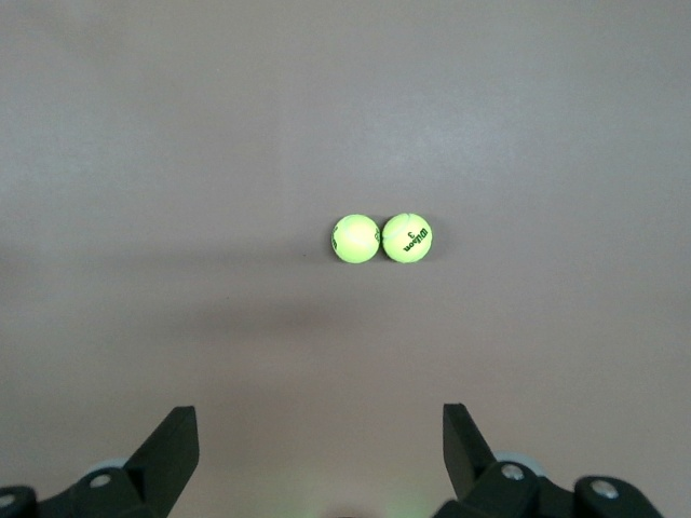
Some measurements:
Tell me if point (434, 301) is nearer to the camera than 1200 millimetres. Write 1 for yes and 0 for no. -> 1
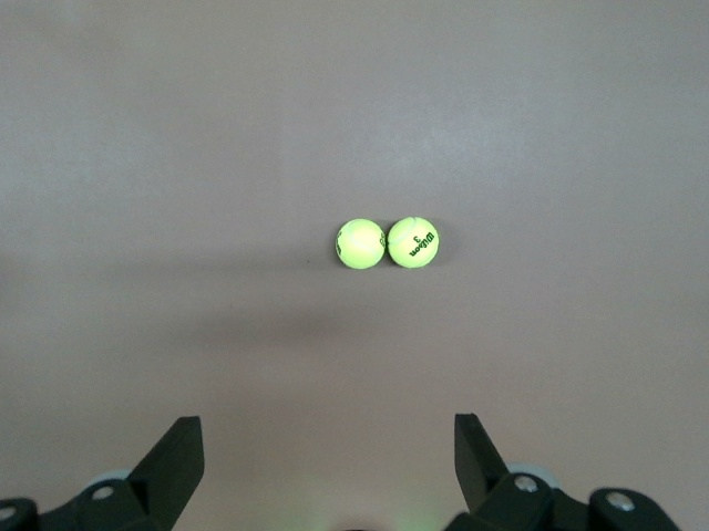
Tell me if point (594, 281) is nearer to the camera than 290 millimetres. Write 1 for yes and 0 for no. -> 0
